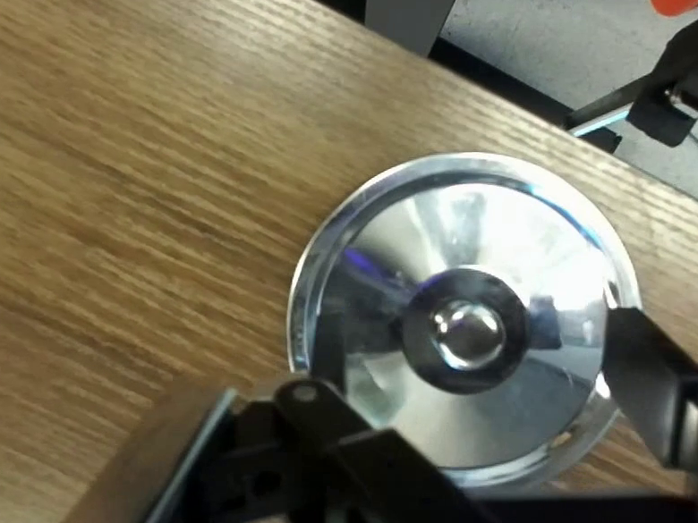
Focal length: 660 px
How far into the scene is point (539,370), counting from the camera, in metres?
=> Approximately 0.167 m
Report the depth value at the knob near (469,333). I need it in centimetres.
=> Approximately 16.7 cm
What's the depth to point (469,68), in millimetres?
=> Approximately 873 mm
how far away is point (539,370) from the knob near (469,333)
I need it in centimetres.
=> Approximately 2.1 cm
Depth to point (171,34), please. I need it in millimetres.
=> Approximately 181 mm
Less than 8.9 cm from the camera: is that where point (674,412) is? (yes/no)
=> No
